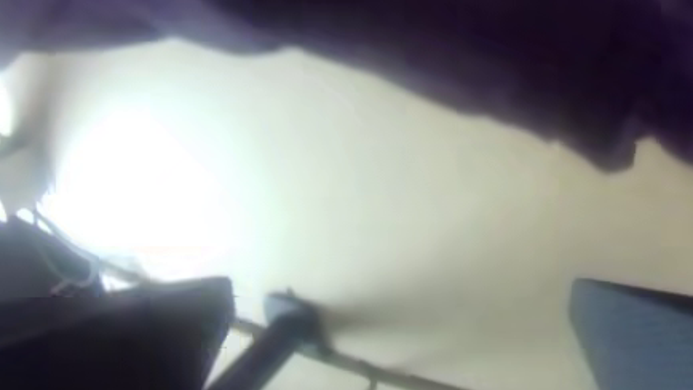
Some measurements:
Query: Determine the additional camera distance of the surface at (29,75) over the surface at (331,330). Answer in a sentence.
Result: I'd say 7.5 cm.
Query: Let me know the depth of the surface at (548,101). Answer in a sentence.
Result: The depth is 21.3 cm.
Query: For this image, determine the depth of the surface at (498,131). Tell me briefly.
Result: 24.7 cm, roughly.
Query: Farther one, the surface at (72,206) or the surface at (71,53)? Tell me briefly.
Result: Farther: the surface at (72,206)
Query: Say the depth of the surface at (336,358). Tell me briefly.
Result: 38.4 cm.
